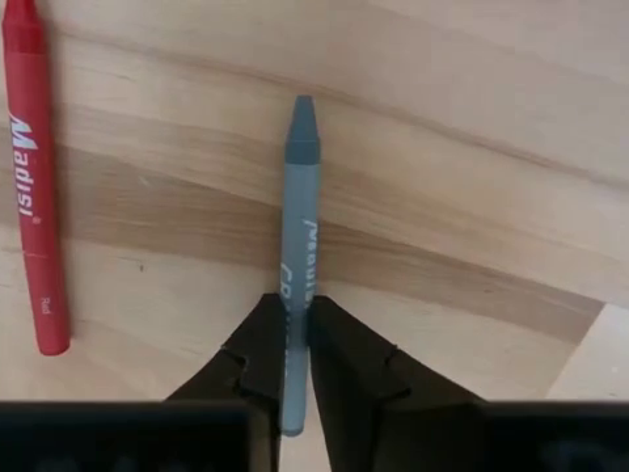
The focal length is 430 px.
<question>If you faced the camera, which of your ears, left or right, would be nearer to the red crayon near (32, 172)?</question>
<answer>right</answer>
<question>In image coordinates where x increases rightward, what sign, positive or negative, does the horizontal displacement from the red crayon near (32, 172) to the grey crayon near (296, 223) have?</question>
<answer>positive</answer>
